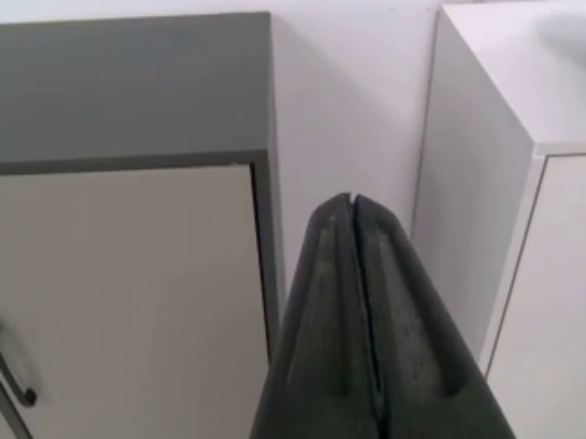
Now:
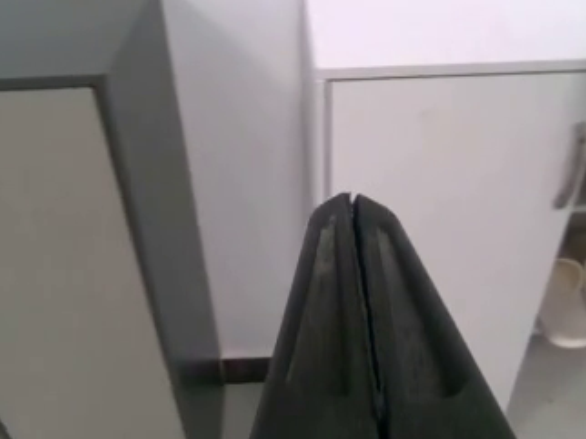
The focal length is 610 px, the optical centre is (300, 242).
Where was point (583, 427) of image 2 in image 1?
out of view
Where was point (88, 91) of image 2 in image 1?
[245, 169]
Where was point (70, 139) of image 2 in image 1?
[213, 224]
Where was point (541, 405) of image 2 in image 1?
out of view
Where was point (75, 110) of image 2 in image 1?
[226, 191]
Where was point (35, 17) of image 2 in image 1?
[146, 63]
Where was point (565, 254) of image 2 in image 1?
out of view
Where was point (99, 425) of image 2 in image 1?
out of view
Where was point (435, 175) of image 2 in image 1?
out of view
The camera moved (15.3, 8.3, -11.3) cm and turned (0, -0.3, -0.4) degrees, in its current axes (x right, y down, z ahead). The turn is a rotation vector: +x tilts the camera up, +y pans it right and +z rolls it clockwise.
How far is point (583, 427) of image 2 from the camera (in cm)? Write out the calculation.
Same point in image 1: out of view, so can't triangulate
Depth by eye ≈ 101.1 cm
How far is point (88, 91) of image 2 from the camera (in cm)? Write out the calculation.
Same point in image 1: (245, 169)
Lens distortion: small
Corrected for the turn = (245, 169) rotated by (0, 0.3, 0.4) degrees = (249, 169)
Disparity in x = 249 - 88 = 161 px
Pixels from centre = 249 - 300 = -51 px
Depth = (focal length · move right - pixels from centre · move ahead) / disparity = (610 · 15.3 - (-51) · (-11.3)) / 161 = (9333 - 576.3) / 161 = 8756.7 / 161 = 54.4 cm
